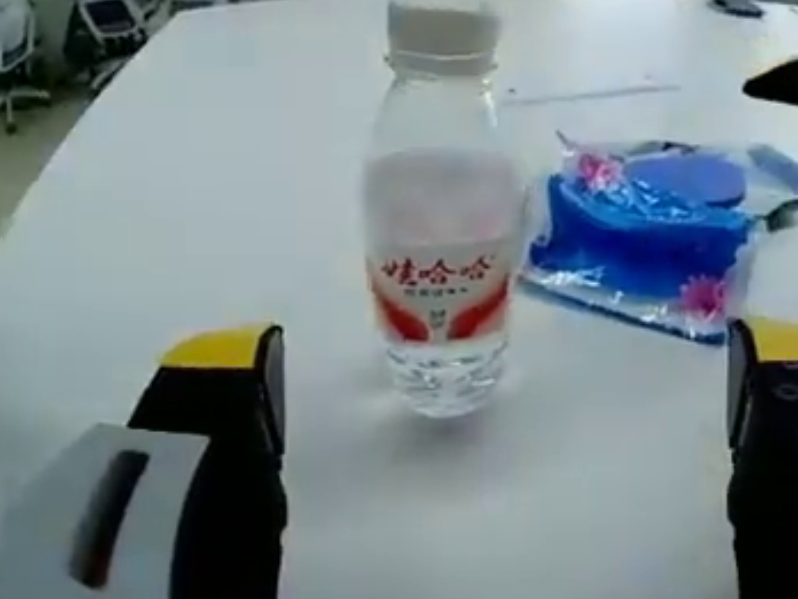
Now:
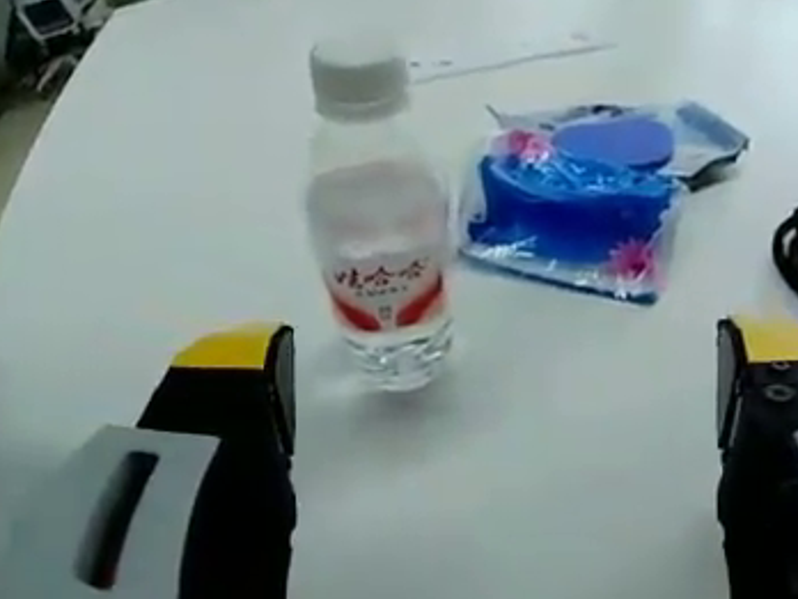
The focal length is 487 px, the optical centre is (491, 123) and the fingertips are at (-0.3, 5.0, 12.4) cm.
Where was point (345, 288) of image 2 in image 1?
[394, 283]
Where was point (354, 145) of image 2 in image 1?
[421, 124]
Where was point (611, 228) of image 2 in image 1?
[683, 262]
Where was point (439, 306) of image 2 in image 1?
[498, 321]
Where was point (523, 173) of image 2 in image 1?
[593, 197]
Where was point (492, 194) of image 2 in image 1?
[558, 216]
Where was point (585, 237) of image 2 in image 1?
[655, 270]
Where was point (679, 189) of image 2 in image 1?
[757, 224]
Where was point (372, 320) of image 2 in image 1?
[421, 327]
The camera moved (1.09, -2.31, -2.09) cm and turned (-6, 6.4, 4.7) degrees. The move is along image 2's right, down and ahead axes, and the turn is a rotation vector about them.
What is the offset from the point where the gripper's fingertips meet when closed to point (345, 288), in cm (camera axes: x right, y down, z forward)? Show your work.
In image 1: (394, 283)
Lens distortion: too large to triangulate
Depth by eye: about 16.9 cm
Right of the camera: about -5.5 cm
Down from the camera: about 6.2 cm
Offset = (right, down, depth) - fingertips = (-5.5, 6.2, 16.9) - (-0.3, 5.0, 12.4) = (-5.2, 1.2, 4.5) cm
Between the fingers? no
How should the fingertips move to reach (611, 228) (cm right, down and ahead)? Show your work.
In image 1: (683, 262)
Lens distortion: too large to triangulate
Depth by eye: about 30.0 cm
Right of the camera: about 7.7 cm
Down from the camera: about 6.7 cm
Offset = (right, down, depth) - fingertips = (7.7, 6.7, 30.0) - (-0.3, 5.0, 12.4) = (8.0, 1.7, 17.6) cm
Between the fingers? no
